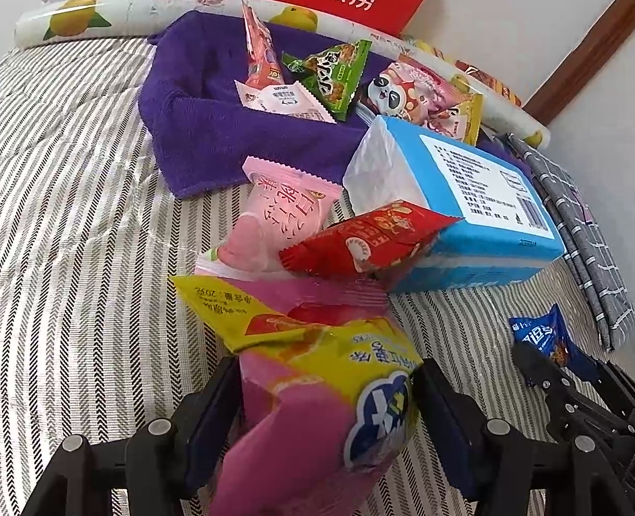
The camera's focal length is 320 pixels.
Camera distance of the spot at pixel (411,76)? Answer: ~24.9 cm
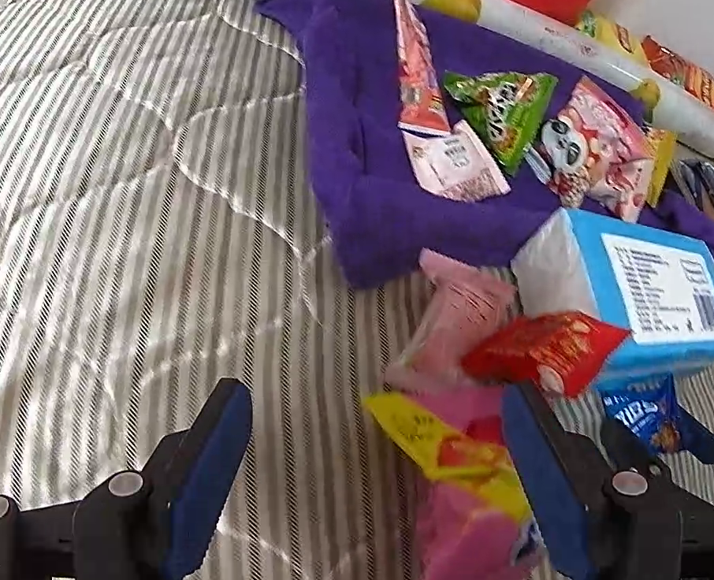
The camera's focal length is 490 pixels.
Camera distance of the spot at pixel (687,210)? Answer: ~33.8 cm
